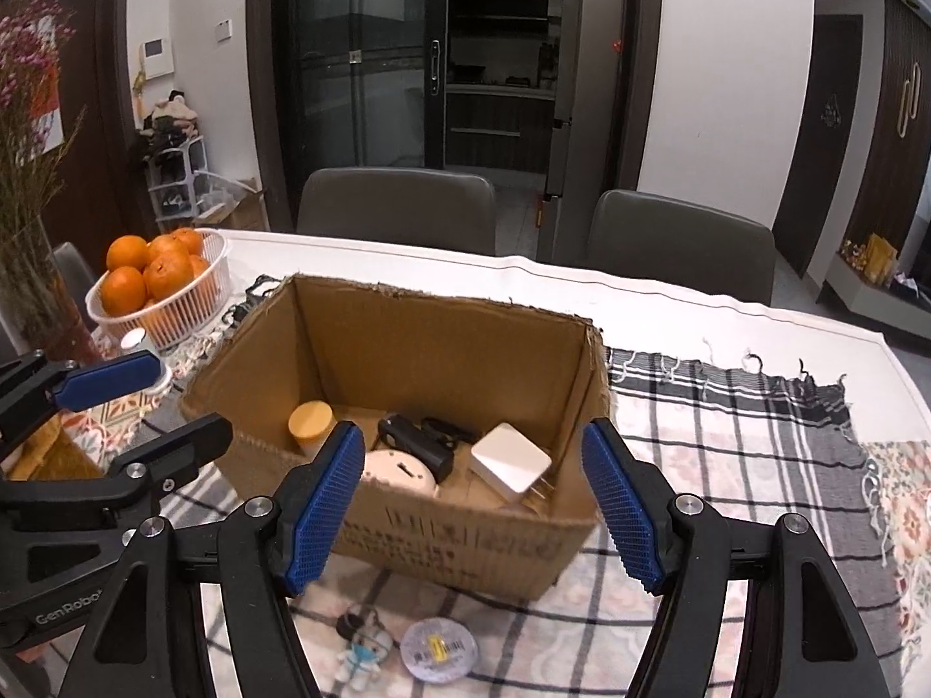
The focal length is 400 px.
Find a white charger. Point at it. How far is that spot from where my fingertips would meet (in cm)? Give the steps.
Where the fingertips would meet: at (474, 433), depth ≈ 12.9 cm
White charger: at (509, 463), depth ≈ 29.4 cm
Forward = object depth − fingertip depth = 29.4 − 12.9 = 16.5 cm
Right of the fingertips ≈ 2.8 cm
Down from the fingertips ≈ 7.1 cm
Distance = √(forward² + right² + down²) = √(16.5² + 2.8² + 7.1²) = 18.2 cm
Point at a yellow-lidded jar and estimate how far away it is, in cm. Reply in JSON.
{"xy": [312, 421], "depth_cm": 29.9}
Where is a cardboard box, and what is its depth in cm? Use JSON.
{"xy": [466, 531], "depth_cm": 16.1}
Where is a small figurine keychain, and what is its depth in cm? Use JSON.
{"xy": [362, 647], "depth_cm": 18.5}
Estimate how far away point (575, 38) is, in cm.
117.6
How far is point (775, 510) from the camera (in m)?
0.27
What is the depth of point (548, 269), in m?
0.60
